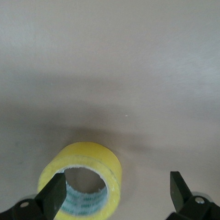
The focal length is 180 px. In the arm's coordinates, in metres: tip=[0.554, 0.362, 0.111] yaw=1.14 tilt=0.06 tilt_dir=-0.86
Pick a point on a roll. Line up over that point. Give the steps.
Roll: at (81, 185)
Spot straight below the gripper: (123, 137)
Offset right in the image ≈ -0.071 m
Offset up in the image ≈ -0.083 m
Image right, in the arm's axes = (cos(yaw), sin(yaw)) = (cos(1.14), sin(1.14)) = (0.418, 0.909)
Image up, in the arm's axes = (-sin(yaw), cos(yaw)) = (-0.909, 0.418)
Move = offset right · image right + offset up · image up = -0.071 · (0.418, 0.909) + (-0.083) · (-0.909, 0.418) = (0.046, -0.099) m
Goal = tip + move = (0.554, 0.362) + (0.046, -0.099) = (0.600, 0.263) m
Length of the move = √(0.046² + (-0.099)²) = 0.109 m
Lined up to begin with (within 0.02 m)? 0.109 ≥ 0.02, so no
